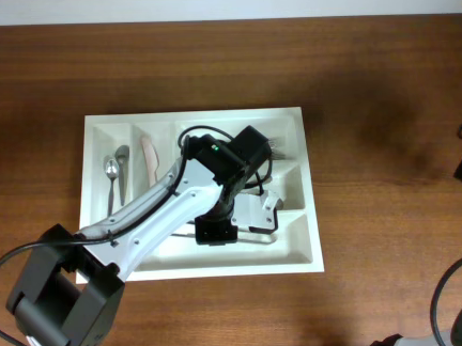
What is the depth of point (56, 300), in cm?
47.8
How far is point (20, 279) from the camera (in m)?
0.470
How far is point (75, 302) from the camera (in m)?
0.484
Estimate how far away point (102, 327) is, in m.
0.464
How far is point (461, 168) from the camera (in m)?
0.769
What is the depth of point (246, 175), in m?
0.593
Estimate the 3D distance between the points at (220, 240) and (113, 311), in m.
0.290
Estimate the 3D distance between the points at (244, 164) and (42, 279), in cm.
26.1
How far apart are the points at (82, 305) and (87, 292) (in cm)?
1.5
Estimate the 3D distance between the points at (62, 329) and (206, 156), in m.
0.246
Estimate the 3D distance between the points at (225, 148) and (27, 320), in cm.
28.8
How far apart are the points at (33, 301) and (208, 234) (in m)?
0.317
